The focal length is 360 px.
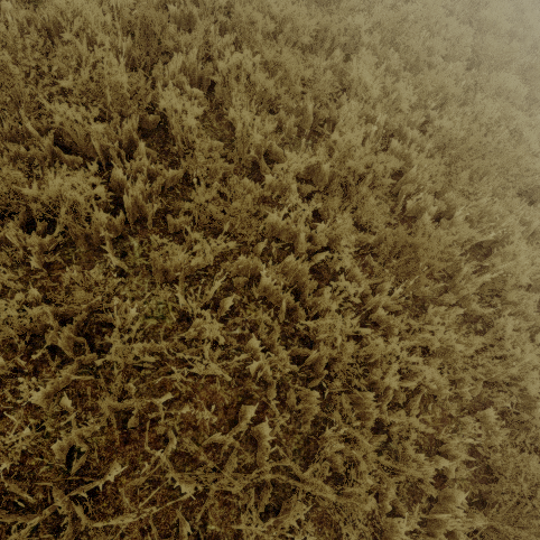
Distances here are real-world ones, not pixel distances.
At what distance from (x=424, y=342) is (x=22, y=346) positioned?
3335mm

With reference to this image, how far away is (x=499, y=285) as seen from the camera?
3914 mm

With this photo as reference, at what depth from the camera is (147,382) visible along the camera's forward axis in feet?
9.49

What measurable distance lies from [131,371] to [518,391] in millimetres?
3663

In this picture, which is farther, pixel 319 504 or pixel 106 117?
pixel 106 117

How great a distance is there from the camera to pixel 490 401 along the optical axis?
3578mm

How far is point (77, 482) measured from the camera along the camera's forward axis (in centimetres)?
252

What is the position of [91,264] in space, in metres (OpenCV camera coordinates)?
(-1.50, -0.04, 3.21)

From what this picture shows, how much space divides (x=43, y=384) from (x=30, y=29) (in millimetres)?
3252

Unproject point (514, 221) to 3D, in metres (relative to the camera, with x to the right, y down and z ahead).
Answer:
(3.25, -0.64, 4.48)

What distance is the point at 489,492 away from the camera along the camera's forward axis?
3.07m

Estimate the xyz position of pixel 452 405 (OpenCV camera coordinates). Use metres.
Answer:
(1.82, 1.34, 3.38)

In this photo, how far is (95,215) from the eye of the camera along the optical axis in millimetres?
2911

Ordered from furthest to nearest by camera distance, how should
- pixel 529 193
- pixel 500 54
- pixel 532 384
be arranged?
1. pixel 500 54
2. pixel 529 193
3. pixel 532 384

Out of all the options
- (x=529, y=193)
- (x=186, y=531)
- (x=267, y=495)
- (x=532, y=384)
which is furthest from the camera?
(x=529, y=193)

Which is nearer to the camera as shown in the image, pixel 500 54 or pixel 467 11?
pixel 500 54

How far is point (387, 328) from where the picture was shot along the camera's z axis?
3.61m

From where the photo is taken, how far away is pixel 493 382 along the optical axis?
12.1ft

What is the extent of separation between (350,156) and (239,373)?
2.67 m

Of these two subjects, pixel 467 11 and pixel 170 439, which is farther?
pixel 467 11

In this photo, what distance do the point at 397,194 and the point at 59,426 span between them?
4260 millimetres

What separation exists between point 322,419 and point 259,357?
0.79m

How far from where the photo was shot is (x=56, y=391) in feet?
8.87
